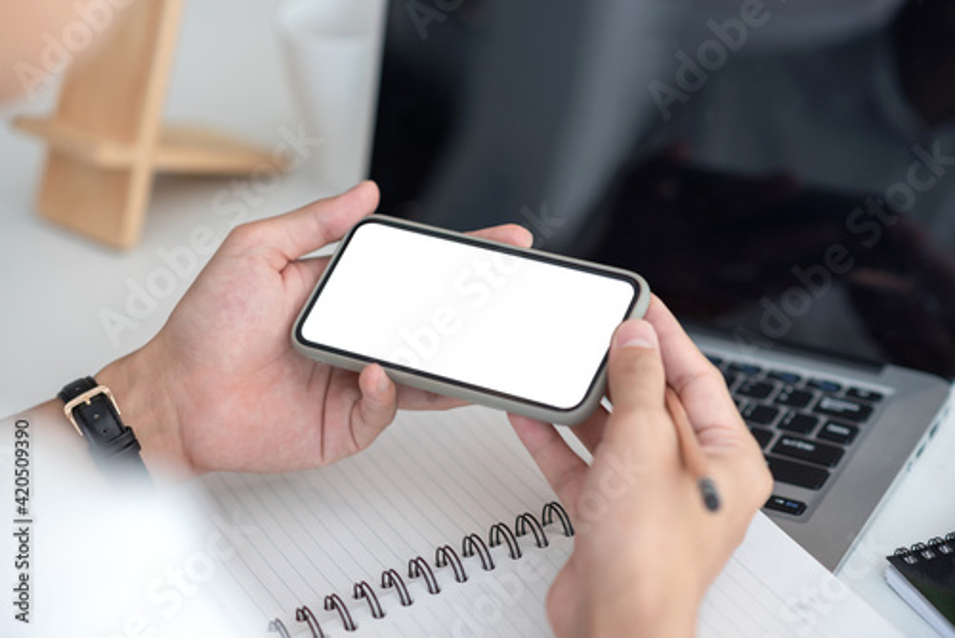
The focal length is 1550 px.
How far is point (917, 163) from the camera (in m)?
0.77
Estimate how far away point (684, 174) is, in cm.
82.8
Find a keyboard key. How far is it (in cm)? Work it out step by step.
Location: (808, 451)
Endpoints: (774, 446), (841, 457)
Size in pixels = sqrt((841 - 774)^2 + (457 - 446)^2) = 68 px
Real size ≈ 3.3 cm
Distance = focal length * real size / size in pixels = 1550 * 3.3 / 68 = 75.2 cm
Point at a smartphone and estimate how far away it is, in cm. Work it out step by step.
Location: (468, 316)
Endpoints: (316, 293), (610, 339)
Size in pixels = sqrt((610 - 316)^2 + (339 - 293)^2) = 298 px
Real size ≈ 13.4 cm
Distance = focal length * real size / size in pixels = 1550 * 13.4 / 298 = 69.7 cm
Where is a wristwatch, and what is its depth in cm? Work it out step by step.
Location: (102, 426)
Endpoints: (73, 382), (138, 476)
Size in pixels = sqrt((138 - 73)^2 + (476 - 382)^2) = 114 px
Real size ≈ 5.4 cm
Distance = focal length * real size / size in pixels = 1550 * 5.4 / 114 = 73.4 cm
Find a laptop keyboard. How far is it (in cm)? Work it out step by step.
Location: (799, 423)
Endpoints: (709, 356), (841, 461)
Size in pixels = sqrt((841 - 709)^2 + (461 - 356)^2) = 169 px
Real size ≈ 8.5 cm
Distance = focal length * real size / size in pixels = 1550 * 8.5 / 169 = 78.0 cm
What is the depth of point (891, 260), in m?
0.79
